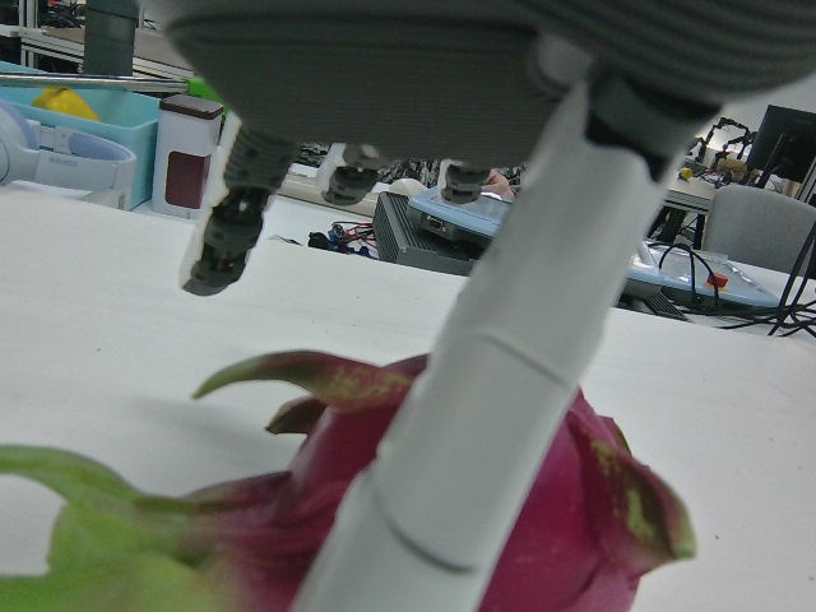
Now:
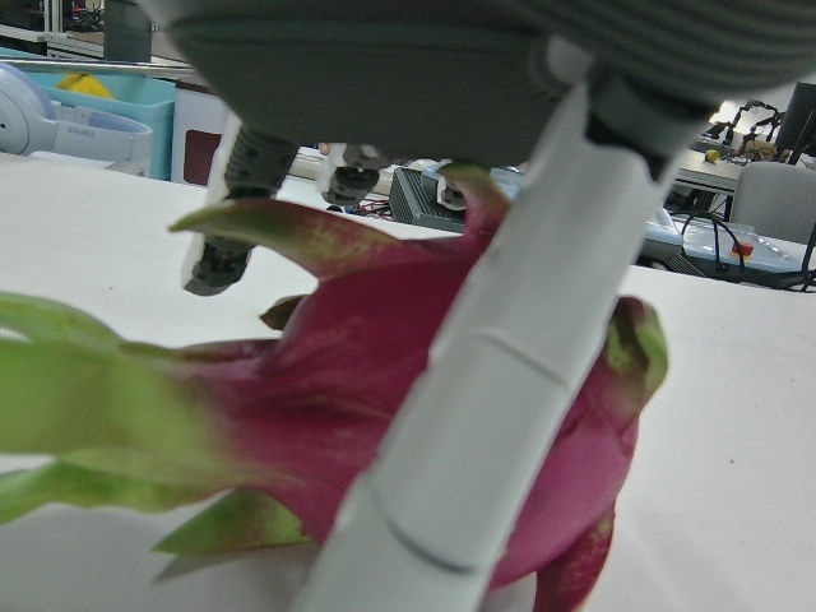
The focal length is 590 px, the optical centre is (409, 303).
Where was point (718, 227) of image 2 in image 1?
[694, 259]
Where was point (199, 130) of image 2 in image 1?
[182, 152]
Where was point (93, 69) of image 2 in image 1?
[73, 83]
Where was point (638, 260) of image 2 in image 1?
[621, 298]
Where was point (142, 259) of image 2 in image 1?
[129, 312]
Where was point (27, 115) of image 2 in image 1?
[7, 144]
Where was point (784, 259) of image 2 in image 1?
[757, 290]
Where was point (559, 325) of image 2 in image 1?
moved
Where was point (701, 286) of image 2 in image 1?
[682, 332]
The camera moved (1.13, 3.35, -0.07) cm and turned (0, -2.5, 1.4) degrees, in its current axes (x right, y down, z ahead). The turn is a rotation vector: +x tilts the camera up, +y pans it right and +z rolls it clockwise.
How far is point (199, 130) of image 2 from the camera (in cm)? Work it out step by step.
Same point in image 1: (182, 152)
Lens distortion: small
Without the rotation = (182, 152) rotated by (0, 2.5, -1.4) degrees = (208, 160)
Shift in y = 160 − 130 = 30 px
Pixels from centre = 160 − 303 = -143 px
Depth = (focal length × move down − pixels from centre × move ahead) / shift = (590 × 3.35 − (-143) × (-0.07)) / 30 = (1976.5 − 10.01) / 30 = 1966.49 / 30 = 65.5 cm
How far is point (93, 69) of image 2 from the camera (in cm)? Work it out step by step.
Same point in image 1: (73, 83)
Lens distortion: small
Without the rotation = (73, 83) rotated by (0, 2.5, -1.4) degrees = (101, 96)
Shift in y = 96 − 69 = 27 px
Pixels from centre = 96 − 303 = -207 px
Depth = (focal length × move down − pixels from centre × move ahead) / shift = (590 × 3.35 − (-207) × (-0.07)) / 27 = (1976.5 − 14.49) / 27 = 1962.01 / 27 = 72.7 cm
